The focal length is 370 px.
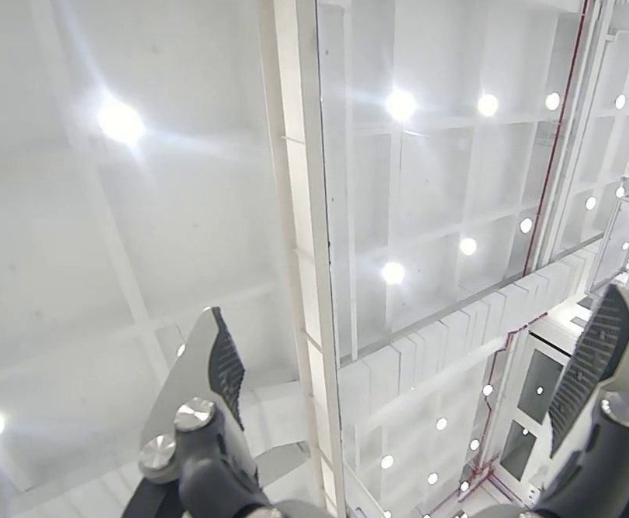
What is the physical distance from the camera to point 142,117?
245.9cm

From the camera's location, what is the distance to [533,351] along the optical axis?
5.41 meters

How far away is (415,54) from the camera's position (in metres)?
2.96

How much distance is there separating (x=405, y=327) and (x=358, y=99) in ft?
8.55

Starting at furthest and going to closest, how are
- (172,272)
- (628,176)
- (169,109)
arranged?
(628,176) > (172,272) > (169,109)

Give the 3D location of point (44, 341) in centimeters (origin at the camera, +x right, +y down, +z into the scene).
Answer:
(-182.3, 55.9, 273.9)

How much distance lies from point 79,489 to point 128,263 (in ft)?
6.35

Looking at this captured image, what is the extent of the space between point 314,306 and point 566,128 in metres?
3.49

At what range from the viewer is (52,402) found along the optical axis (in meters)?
2.92

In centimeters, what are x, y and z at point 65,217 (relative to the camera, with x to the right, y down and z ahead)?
(-150.3, -24.7, 251.1)

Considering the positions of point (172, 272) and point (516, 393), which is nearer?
point (172, 272)

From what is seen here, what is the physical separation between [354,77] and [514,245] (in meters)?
3.19

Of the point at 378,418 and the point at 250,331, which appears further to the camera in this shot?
the point at 378,418

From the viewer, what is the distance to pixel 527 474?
5.43 m

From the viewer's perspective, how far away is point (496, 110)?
3530mm

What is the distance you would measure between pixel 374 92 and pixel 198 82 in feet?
4.17

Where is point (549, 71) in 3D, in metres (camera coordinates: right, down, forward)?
(2.451, -1.998, 3.647)

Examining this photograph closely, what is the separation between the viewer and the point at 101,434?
3179mm

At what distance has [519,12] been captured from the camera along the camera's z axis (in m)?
3.22

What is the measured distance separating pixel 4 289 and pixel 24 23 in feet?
4.95

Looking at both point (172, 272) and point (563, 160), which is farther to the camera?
point (563, 160)

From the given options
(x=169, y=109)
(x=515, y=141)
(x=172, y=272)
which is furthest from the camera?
(x=515, y=141)

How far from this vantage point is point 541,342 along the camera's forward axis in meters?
5.28
